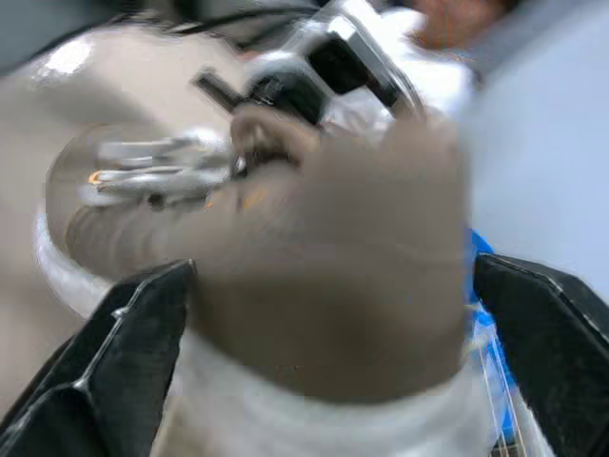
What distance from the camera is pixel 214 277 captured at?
0.09 metres

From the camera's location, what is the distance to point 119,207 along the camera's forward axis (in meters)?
0.13

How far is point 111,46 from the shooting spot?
0.40m

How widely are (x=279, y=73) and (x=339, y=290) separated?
0.533ft

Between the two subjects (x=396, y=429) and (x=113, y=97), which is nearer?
(x=396, y=429)

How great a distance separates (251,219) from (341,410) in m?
0.05

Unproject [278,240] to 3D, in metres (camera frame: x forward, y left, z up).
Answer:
(0.092, 0.006, -0.002)

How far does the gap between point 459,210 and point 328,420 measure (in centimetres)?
5.5

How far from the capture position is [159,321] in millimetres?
80

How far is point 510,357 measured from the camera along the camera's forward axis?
0.273 ft

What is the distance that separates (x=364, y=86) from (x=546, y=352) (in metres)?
0.17

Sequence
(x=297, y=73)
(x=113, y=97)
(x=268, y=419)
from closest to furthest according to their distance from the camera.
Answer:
(x=268, y=419)
(x=297, y=73)
(x=113, y=97)

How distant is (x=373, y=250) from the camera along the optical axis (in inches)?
3.28

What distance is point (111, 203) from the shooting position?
133 mm

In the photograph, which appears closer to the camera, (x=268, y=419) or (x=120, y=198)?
(x=268, y=419)

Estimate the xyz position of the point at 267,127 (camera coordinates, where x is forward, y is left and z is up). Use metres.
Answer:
(0.125, 0.012, 0.035)

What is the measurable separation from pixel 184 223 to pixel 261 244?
0.03 metres

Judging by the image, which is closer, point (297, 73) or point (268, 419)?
point (268, 419)

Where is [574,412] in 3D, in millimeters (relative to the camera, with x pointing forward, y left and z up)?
(65, -48, -32)

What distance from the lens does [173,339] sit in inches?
3.37

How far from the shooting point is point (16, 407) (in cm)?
5.6

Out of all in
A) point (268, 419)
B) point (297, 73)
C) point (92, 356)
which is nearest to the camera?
point (92, 356)

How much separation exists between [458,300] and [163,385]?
0.07 metres
